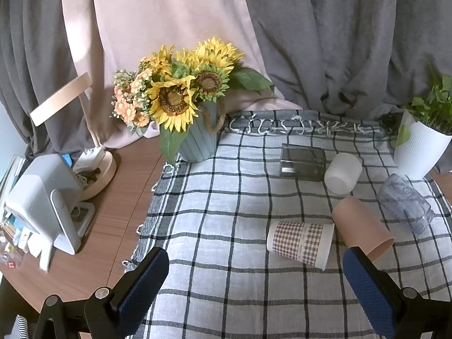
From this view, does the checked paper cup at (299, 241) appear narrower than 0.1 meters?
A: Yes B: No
A: Yes
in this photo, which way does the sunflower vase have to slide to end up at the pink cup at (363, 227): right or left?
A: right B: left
A: right
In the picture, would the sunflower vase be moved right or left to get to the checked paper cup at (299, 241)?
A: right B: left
A: right
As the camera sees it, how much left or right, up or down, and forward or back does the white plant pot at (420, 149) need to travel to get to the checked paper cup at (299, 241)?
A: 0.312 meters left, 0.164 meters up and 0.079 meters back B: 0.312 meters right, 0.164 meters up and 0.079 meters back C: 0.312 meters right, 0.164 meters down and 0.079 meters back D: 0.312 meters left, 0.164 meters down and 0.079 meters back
D: 0.312 meters left, 0.164 meters down and 0.079 meters back
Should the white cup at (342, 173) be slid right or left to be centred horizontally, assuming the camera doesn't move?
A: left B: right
A: left
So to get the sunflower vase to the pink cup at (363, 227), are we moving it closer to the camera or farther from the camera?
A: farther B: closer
B: closer
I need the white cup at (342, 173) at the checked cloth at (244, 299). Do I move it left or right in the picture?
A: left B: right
A: left
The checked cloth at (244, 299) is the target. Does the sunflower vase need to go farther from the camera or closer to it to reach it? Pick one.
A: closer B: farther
A: closer
